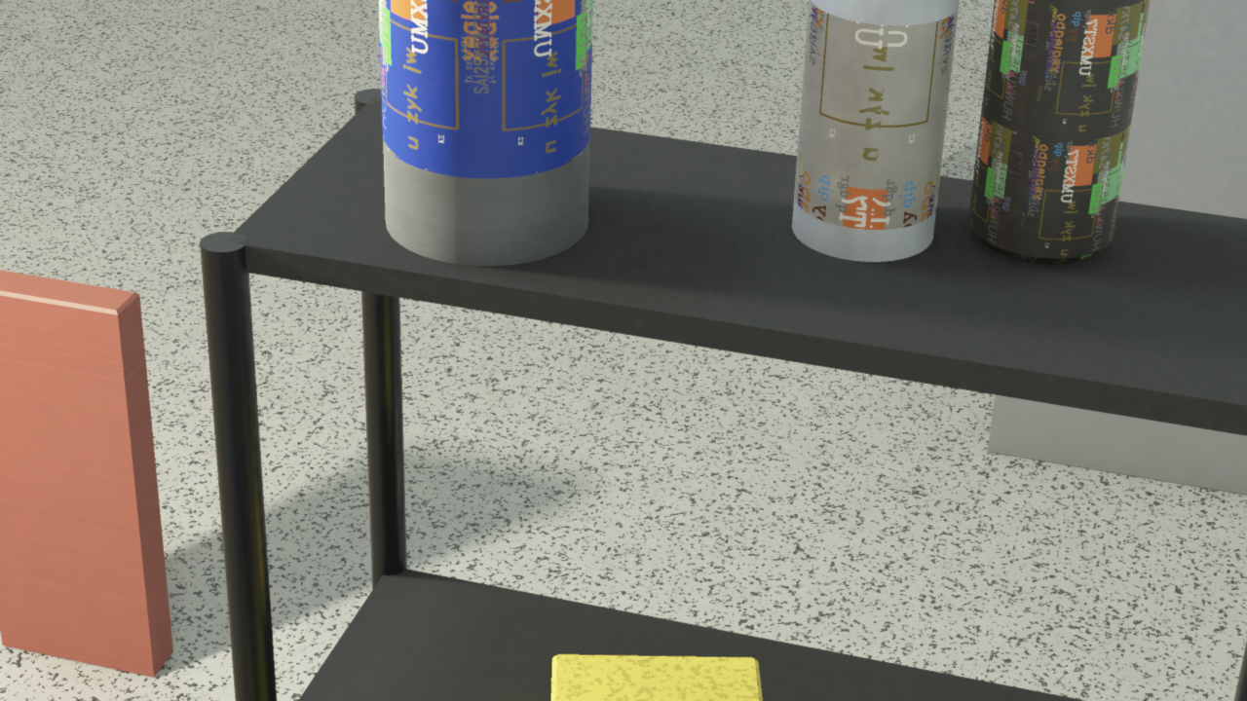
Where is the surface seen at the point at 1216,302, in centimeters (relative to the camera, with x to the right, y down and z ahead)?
(24.4, -2.0, 87.5)

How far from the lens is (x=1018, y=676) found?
2811 mm

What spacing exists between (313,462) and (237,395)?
2320 mm

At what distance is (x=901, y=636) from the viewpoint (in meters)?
2.880

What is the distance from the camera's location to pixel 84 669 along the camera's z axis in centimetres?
276.8

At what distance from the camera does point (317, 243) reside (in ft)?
2.949

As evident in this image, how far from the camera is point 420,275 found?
0.878 m

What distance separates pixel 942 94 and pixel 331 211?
0.268 m

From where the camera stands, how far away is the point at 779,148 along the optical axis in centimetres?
429.9

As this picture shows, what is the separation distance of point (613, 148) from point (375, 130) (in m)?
0.113

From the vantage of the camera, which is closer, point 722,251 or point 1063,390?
point 1063,390

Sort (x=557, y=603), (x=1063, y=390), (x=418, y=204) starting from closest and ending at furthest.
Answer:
1. (x=1063, y=390)
2. (x=418, y=204)
3. (x=557, y=603)

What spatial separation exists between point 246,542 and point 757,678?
0.258m

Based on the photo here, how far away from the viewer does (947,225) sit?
932mm

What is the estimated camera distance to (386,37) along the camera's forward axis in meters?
0.862

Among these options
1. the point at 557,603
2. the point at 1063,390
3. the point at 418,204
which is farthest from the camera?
the point at 557,603

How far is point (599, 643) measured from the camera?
1.122 metres

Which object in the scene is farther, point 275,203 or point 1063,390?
point 275,203

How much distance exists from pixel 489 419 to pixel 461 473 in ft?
0.539

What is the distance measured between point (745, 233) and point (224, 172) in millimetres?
3321

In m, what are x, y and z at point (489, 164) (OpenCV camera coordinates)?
(-0.054, -0.076, 0.863)

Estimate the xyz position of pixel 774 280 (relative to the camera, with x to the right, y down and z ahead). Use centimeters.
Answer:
(6.3, -2.9, 88.1)
